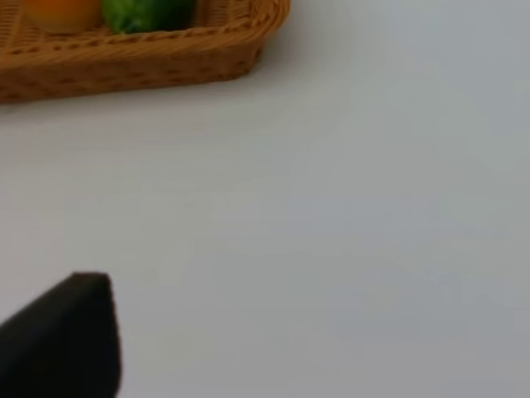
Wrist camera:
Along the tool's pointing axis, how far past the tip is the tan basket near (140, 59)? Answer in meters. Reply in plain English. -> Looking down the gripper's axis, the fingertips are behind the tan basket near (140, 59) by 0.348 meters.
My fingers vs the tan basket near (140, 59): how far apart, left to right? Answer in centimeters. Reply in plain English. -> To be in line with the tan basket near (140, 59), the fingertips should slide 14.9 centimeters left.
